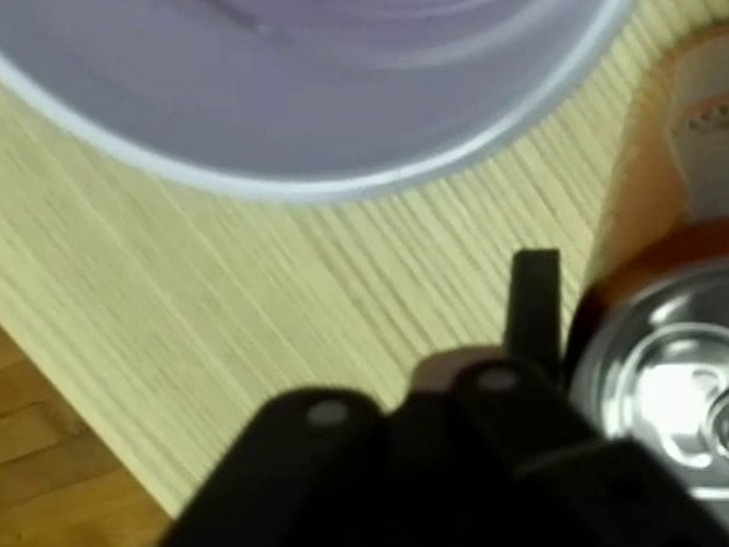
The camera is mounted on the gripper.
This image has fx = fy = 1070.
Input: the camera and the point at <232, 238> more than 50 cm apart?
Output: No
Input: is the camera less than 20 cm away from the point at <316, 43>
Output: Yes
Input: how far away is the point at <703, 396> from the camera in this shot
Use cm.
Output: Roughly 13.8 cm.
